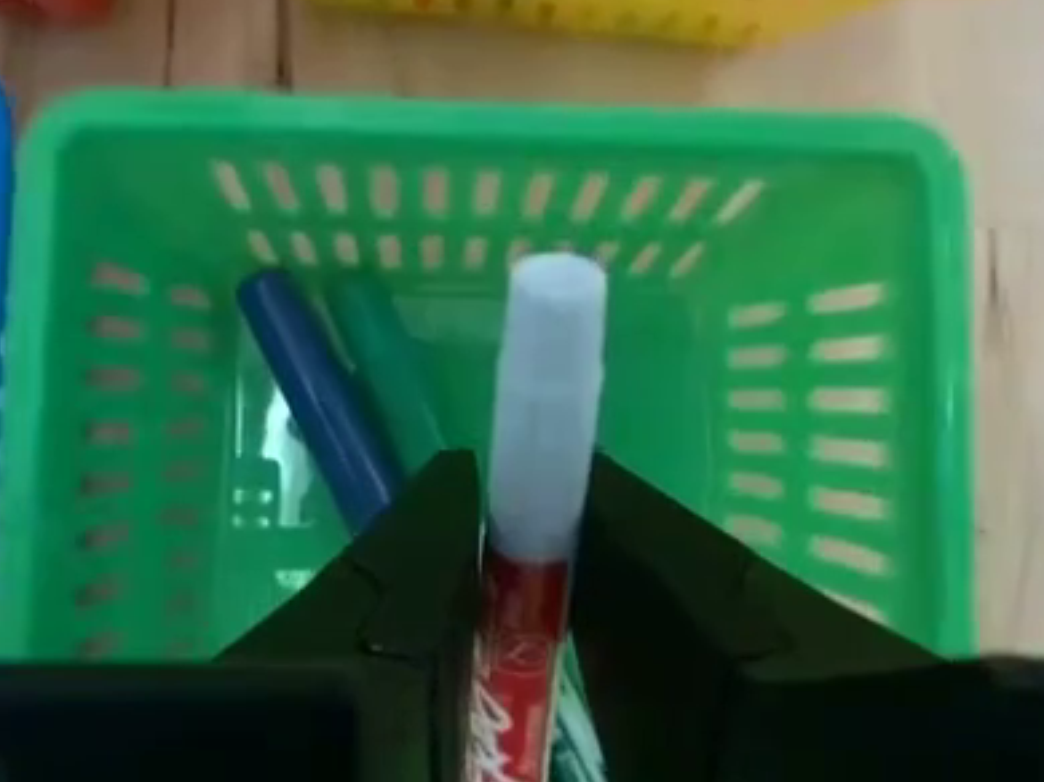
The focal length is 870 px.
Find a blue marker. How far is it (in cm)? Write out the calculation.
Location: (352, 461)
Edge pixels: (292, 411), (349, 382)
Apparent size = √((349 - 292)² + (411 - 382)²) = 64 px
Real size ≈ 1.0 cm
Depth = focal length · real size / apparent size = 870 · 1.0 / 64 = 13.6 cm
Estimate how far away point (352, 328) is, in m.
0.15
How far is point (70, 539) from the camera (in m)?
0.11
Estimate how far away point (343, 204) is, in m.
0.12
